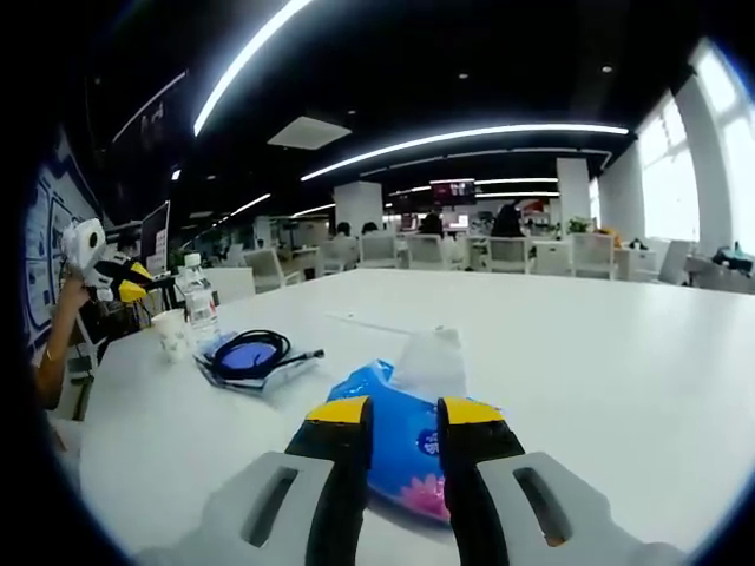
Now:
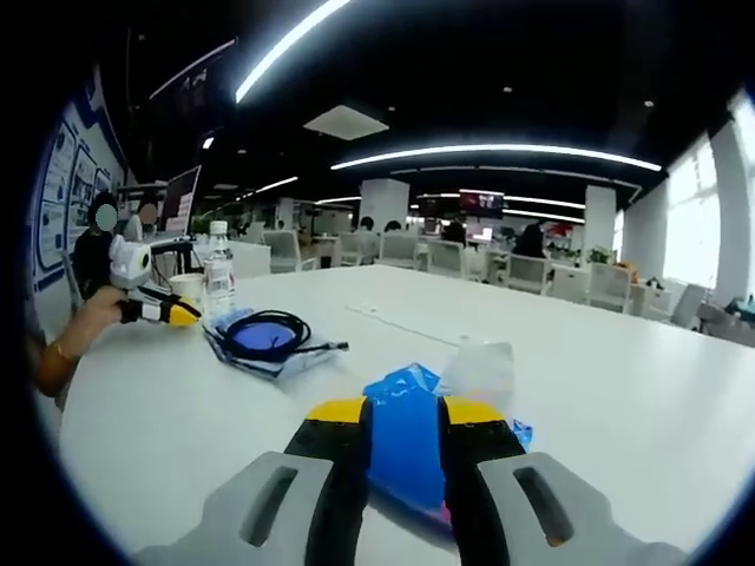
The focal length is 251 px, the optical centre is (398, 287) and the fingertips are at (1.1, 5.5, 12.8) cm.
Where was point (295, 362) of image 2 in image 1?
[276, 375]
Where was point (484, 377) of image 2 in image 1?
[435, 365]
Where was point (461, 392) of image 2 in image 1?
[414, 382]
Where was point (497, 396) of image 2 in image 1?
[449, 382]
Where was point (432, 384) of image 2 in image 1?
[387, 378]
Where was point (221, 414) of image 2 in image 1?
[215, 432]
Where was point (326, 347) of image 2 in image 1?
[303, 357]
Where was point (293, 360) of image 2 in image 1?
[274, 373]
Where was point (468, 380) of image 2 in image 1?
[420, 369]
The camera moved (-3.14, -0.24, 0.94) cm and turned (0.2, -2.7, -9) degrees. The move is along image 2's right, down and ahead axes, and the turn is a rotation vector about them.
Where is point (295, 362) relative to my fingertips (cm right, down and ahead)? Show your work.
Match in image 1: (276, 375)
Lens distortion: too large to triangulate
Depth ≈ 26.7 cm
Right of the camera ≈ -12.2 cm
Down from the camera ≈ 8.9 cm
From the fingertips = (right, down, depth) - fingertips = (-12.2, 8.9, 26.7) - (1.1, 5.5, 12.8) = (-13.3, 3.4, 13.9) cm
Between the fingers? no
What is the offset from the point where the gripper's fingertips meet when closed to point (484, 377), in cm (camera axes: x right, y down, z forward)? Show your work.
Match in image 1: (435, 365)
Lens distortion: too large to triangulate
Depth ≈ 14.1 cm
Right of the camera ≈ 5.2 cm
Down from the camera ≈ 5.6 cm
From the fingertips = (right, down, depth) - fingertips = (5.2, 5.6, 14.1) - (1.1, 5.5, 12.8) = (4.1, 0.1, 1.3) cm
Between the fingers? maybe
